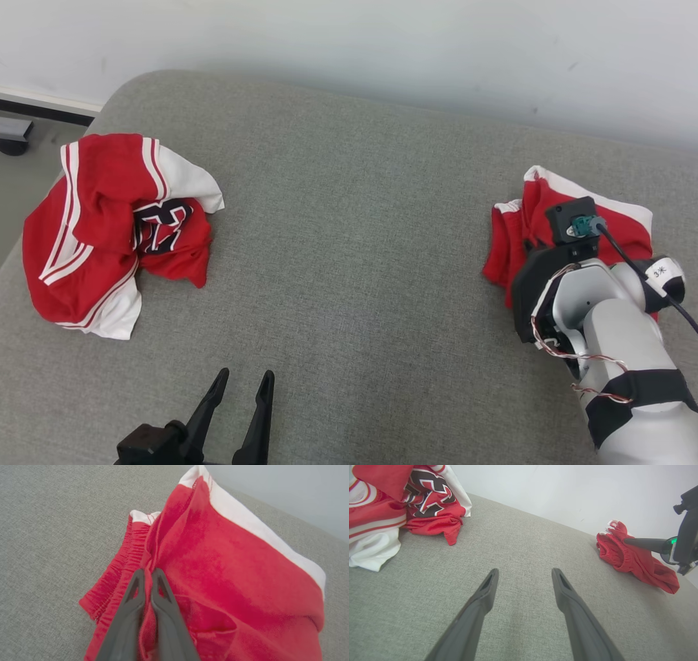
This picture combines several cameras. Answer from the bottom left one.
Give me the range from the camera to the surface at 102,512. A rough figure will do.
Roughly 18 cm from the viewpoint.
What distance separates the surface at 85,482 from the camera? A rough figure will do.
The surface at 85,482 sits about 19 cm away.
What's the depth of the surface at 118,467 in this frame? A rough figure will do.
Approximately 22 cm.
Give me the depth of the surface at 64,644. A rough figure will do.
It's 12 cm away.
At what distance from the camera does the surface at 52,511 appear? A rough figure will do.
I'd estimate 17 cm.
